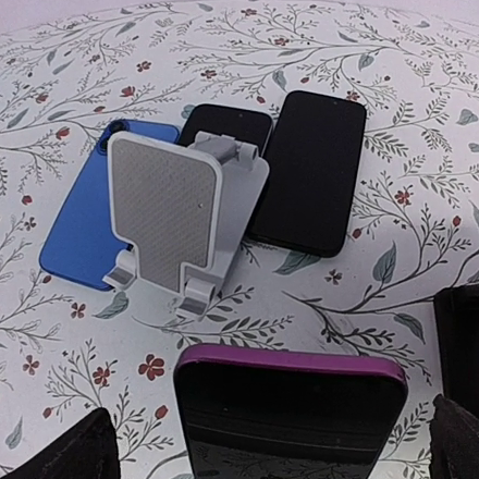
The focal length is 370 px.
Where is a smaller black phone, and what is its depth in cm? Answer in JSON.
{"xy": [247, 125], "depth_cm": 28.7}
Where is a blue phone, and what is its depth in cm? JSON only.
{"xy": [80, 250], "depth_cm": 24.5}
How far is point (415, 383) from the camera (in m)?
0.214
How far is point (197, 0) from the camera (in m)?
0.401
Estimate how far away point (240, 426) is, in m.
0.109
